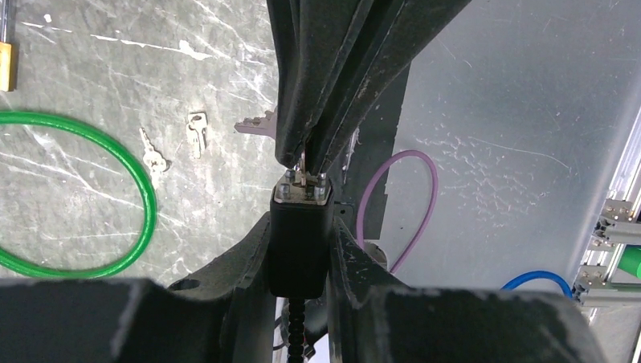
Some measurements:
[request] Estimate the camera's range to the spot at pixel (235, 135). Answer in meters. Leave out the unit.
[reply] 0.401
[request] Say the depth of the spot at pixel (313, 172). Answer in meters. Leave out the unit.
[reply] 0.108
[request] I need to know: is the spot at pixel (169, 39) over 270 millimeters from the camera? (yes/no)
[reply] yes
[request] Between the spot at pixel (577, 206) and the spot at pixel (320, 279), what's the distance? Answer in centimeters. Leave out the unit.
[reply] 59.4
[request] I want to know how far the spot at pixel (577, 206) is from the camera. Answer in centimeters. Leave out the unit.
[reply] 54.4
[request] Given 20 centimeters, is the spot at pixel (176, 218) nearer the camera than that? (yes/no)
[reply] no
